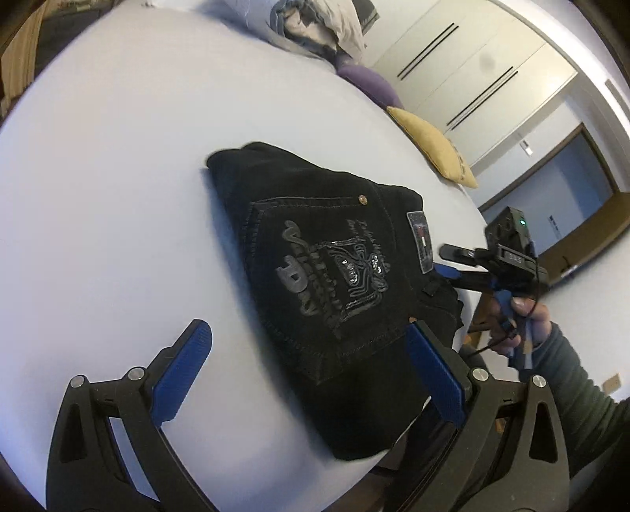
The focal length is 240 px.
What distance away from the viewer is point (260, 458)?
10.6 cm

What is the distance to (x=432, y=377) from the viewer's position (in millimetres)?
78

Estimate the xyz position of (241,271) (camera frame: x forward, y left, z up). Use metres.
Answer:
(0.168, 0.048, -0.010)

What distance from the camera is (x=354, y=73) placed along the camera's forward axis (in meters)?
0.867

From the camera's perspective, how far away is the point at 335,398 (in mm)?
126

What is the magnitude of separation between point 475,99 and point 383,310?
2.946 meters

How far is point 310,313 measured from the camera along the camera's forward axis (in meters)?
0.137

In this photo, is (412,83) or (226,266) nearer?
(226,266)

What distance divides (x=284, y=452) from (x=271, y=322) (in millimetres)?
86

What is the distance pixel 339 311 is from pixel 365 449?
0.095 metres

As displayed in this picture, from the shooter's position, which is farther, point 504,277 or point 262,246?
point 504,277

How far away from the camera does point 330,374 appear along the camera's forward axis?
0.128 m

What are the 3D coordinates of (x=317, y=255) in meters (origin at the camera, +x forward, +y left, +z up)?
(0.157, -0.005, 0.001)

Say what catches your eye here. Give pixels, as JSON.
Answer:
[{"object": "white bed", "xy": [118, 177]}]

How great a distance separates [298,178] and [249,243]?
6.7cm

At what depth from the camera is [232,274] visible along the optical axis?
16.3cm

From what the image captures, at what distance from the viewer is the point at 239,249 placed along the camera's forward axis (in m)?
0.162

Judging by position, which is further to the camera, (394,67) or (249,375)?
(394,67)
